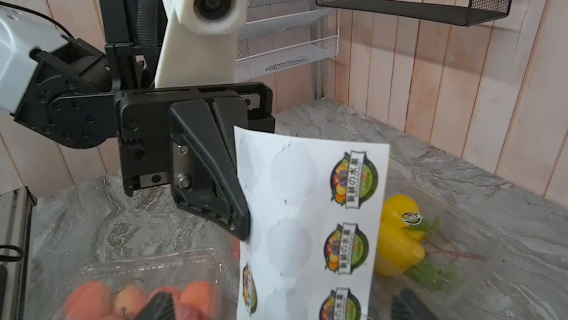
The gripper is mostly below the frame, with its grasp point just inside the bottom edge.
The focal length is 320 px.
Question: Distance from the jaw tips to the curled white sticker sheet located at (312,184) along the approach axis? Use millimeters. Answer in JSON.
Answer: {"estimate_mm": 42}

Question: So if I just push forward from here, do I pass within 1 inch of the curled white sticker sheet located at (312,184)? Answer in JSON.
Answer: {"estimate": true}

